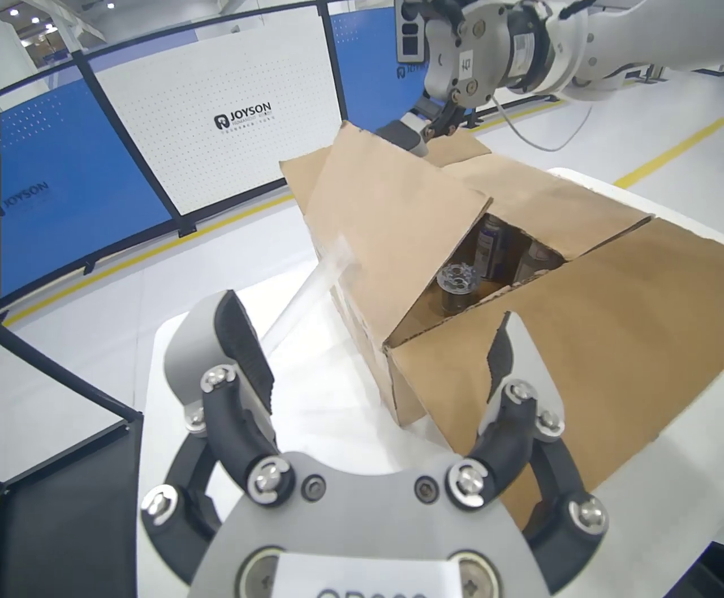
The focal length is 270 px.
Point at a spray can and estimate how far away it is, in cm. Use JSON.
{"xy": [491, 239], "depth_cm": 38.2}
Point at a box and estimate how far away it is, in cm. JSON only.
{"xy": [626, 324], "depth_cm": 16.4}
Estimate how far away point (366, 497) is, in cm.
5.9
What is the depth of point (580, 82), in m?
0.229
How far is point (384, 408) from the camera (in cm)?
32.4
